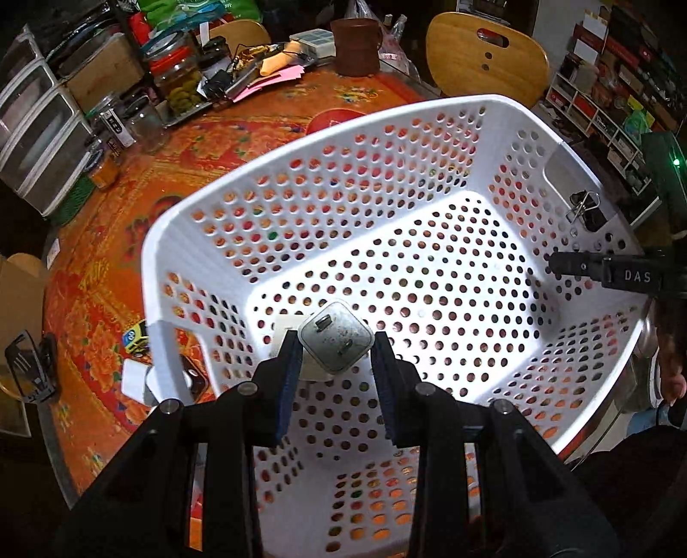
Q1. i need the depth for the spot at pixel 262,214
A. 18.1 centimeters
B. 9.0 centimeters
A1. A

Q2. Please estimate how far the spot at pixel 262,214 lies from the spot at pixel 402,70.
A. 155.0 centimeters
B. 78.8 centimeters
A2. B

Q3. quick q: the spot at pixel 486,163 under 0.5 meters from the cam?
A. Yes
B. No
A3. A

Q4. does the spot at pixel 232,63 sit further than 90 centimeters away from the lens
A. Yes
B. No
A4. B

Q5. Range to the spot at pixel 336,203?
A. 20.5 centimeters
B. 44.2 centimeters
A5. A

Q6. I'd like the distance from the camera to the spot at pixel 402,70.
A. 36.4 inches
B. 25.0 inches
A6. B

